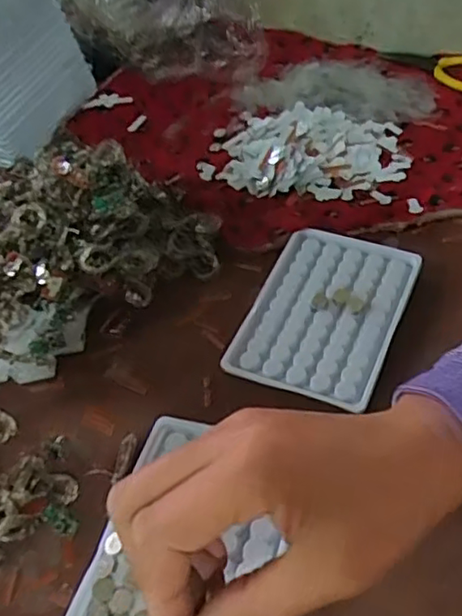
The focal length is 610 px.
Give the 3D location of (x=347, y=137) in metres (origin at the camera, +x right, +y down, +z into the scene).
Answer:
(0.098, -0.142, 0.503)

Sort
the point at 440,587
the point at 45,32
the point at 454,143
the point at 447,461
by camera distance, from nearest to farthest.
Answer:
the point at 447,461 < the point at 440,587 < the point at 454,143 < the point at 45,32

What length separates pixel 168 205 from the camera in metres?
0.47

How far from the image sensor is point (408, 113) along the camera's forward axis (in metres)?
0.53

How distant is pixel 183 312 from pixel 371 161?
20.0 cm

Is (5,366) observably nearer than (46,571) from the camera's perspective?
No

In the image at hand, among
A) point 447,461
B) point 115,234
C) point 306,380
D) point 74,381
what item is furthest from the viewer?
point 115,234

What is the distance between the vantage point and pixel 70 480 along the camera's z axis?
354 millimetres

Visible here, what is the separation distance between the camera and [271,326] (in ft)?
1.31

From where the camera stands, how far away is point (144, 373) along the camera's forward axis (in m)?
0.40

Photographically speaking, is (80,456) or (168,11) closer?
(80,456)

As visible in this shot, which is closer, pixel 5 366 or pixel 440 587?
pixel 440 587

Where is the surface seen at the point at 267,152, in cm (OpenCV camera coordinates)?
(3.0, -12.6, 49.7)

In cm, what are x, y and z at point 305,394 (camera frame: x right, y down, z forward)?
(4.5, 5.2, 36.2)

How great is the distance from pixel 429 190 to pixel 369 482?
0.30 meters

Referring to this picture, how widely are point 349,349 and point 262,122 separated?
24.1 cm

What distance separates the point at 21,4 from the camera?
1.711 feet

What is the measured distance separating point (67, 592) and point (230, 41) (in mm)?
491

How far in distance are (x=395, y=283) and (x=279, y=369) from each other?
10.4cm

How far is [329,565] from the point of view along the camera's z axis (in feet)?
0.69

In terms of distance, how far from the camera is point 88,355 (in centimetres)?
42.1

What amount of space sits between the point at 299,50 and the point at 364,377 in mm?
392

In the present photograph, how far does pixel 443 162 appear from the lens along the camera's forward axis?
0.48 metres
